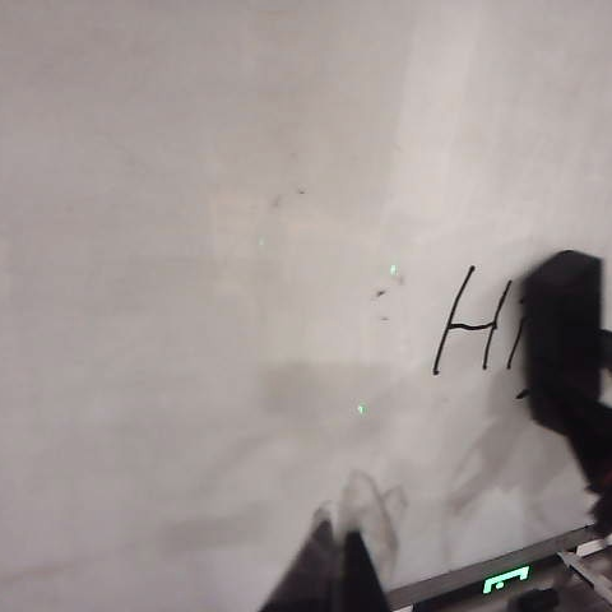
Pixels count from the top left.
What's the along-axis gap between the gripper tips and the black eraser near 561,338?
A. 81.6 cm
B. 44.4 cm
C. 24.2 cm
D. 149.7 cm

C. 24.2 cm

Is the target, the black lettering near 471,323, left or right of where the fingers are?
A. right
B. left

A. right

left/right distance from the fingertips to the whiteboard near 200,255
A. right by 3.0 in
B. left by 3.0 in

B. left by 3.0 in

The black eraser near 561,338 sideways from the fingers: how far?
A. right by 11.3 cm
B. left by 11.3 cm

A. right by 11.3 cm

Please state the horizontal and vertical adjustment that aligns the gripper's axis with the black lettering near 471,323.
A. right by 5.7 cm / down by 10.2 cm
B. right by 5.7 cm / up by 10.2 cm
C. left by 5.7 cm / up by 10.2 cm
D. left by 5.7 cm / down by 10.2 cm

A. right by 5.7 cm / down by 10.2 cm

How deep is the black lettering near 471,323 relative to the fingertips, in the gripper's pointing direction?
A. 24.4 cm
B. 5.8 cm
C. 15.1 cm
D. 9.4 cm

A. 24.4 cm

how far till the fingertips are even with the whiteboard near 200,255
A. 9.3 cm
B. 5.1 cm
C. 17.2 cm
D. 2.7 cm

C. 17.2 cm

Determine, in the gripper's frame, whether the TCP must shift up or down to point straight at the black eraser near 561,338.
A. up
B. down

B. down

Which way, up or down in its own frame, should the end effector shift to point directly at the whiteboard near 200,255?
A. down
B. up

A. down

